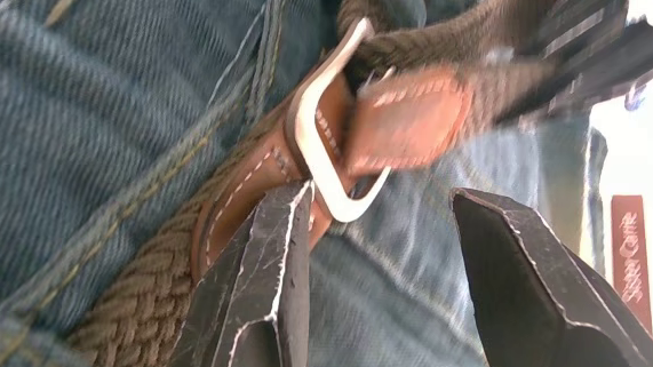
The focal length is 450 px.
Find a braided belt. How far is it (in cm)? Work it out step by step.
Position in the image: (333, 137)
Edge pixels: (83, 353), (478, 5)
Apparent size = sqrt((478 - 83)**2 + (353 - 5)**2) = 526 px
Physical size ~ 13.3 cm
Depth = focal length * physical size / apparent size = 450 * 13.3 / 526 = 11.4 cm
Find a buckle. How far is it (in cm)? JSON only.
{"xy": [345, 209], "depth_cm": 11.6}
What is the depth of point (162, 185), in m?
0.090
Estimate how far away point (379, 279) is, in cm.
13.7
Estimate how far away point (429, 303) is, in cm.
15.5
